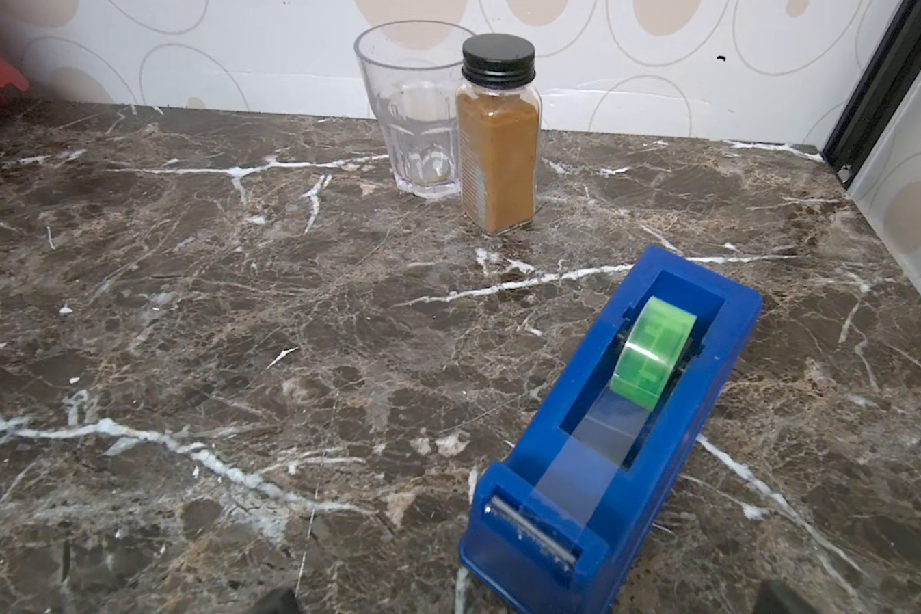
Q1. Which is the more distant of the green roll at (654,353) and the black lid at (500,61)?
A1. The black lid.

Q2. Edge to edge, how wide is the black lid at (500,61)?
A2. 3.9 centimeters.

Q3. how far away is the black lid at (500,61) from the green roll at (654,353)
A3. 17.9 centimeters.

